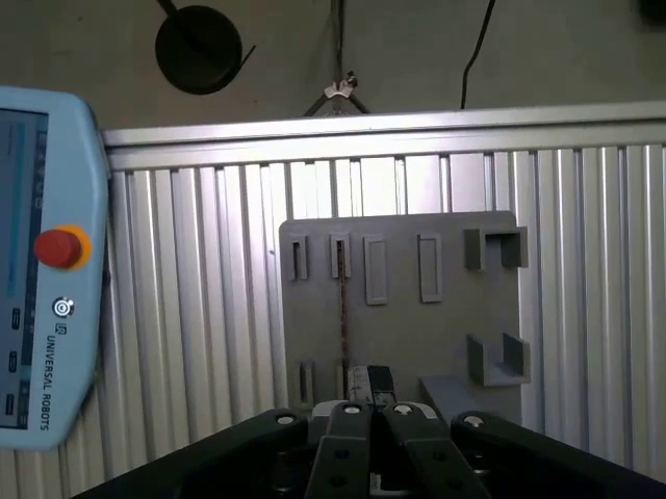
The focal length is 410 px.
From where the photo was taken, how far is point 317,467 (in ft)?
0.293

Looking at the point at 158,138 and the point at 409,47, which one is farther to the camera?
the point at 409,47

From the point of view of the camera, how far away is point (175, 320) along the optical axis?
0.364 meters

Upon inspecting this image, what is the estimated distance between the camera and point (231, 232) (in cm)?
36.2

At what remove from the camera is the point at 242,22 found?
44.98 inches

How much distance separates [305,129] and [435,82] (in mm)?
924

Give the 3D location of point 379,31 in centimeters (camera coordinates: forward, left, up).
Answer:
(114.0, -12.7, 62.0)

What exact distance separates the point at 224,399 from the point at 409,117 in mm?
299

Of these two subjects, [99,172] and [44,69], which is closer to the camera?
[99,172]

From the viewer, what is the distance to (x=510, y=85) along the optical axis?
115.0 cm

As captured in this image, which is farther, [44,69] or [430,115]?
[44,69]

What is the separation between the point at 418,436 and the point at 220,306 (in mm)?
286

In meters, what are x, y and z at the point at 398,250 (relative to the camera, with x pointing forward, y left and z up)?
(0.355, -0.055, 0.003)

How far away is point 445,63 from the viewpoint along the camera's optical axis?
1143 mm

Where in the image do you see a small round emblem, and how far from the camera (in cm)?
(63, 308), 32.8 cm

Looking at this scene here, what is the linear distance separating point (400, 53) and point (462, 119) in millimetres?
901

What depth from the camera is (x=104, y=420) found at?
0.369 m

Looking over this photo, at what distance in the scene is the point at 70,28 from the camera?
1154 mm
